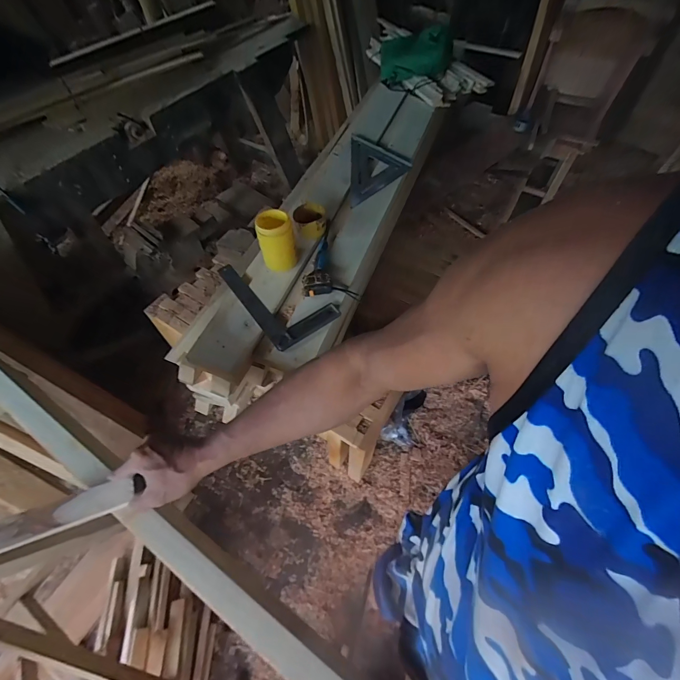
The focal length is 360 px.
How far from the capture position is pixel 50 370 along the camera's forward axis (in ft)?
3.835

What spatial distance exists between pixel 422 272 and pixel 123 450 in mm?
1234

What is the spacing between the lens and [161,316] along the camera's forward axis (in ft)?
4.052

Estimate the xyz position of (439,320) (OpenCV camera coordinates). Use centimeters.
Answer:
(8.1, -1.6, 28.9)

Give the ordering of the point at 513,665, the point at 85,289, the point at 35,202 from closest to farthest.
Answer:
the point at 513,665 → the point at 35,202 → the point at 85,289

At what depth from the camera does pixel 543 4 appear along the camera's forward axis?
1.235m

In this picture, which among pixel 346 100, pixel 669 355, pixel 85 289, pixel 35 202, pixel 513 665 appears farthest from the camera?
pixel 346 100

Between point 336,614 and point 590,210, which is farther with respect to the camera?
point 336,614

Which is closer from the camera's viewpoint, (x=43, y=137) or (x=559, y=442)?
(x=559, y=442)

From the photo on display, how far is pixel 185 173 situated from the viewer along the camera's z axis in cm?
232.4

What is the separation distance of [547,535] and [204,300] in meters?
1.250

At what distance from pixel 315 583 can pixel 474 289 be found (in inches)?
50.82

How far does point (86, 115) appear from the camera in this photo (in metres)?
1.296

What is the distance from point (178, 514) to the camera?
586 millimetres

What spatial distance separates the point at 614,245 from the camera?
0.174 meters

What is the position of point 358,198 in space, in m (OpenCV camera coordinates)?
(0.058, -0.453, 1.140)

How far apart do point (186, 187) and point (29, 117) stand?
102.7cm

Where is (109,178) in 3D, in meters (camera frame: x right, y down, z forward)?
(-0.887, -0.623, 1.370)

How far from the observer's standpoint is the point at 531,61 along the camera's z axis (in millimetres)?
1440

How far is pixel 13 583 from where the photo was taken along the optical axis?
115.2 cm

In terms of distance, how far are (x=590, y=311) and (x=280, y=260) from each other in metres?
0.873

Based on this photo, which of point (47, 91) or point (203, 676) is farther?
point (47, 91)

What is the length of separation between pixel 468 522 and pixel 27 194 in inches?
60.91
